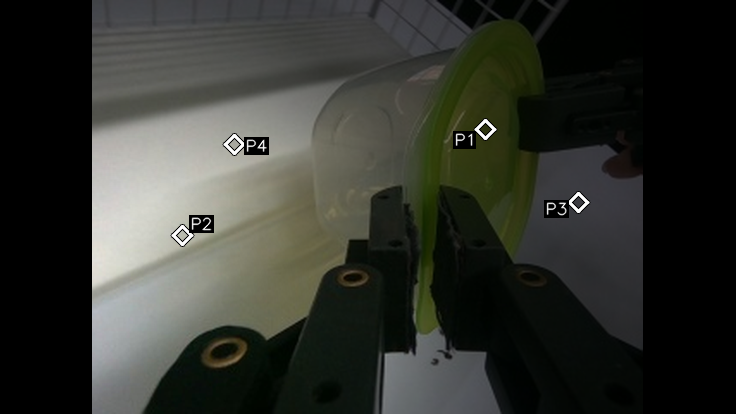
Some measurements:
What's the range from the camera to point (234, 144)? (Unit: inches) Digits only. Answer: 8.2
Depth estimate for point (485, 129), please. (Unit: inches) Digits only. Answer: 6.2
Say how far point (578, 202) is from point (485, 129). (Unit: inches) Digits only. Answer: 9.1
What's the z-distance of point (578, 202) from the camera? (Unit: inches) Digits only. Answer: 13.2
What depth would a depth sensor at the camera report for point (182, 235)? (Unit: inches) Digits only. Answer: 6.5
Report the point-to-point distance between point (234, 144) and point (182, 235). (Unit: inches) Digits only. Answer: 2.5
